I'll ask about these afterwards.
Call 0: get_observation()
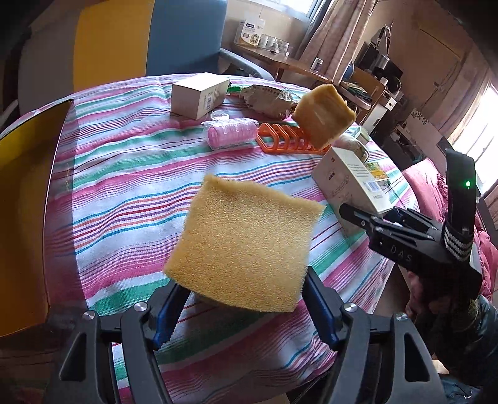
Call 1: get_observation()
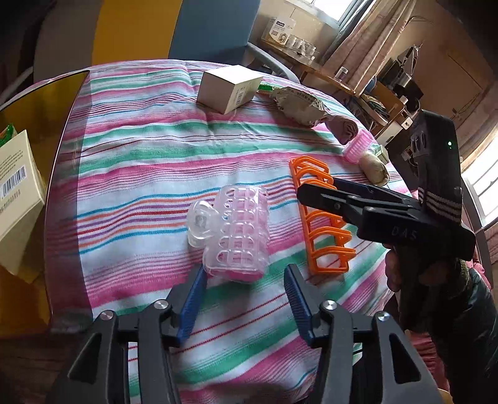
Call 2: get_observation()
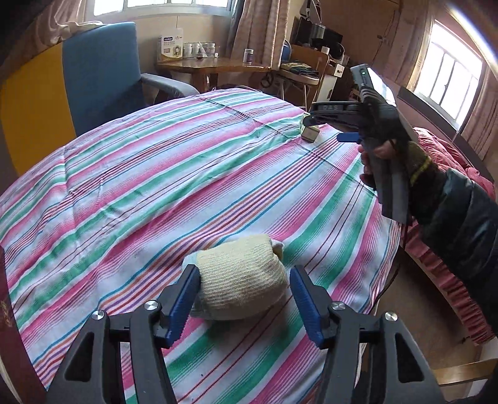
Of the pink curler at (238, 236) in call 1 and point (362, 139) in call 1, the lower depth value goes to the pink curler at (238, 236) in call 1.
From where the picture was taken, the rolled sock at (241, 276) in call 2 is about 4.6 inches away.
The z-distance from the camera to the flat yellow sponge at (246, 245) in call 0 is 3.6 inches.
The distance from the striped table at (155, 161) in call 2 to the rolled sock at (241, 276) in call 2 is 8.3 inches.
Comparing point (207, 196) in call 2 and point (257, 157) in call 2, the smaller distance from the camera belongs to point (207, 196) in call 2.
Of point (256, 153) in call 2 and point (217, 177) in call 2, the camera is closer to point (217, 177) in call 2.
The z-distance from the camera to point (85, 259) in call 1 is 3.8 inches.
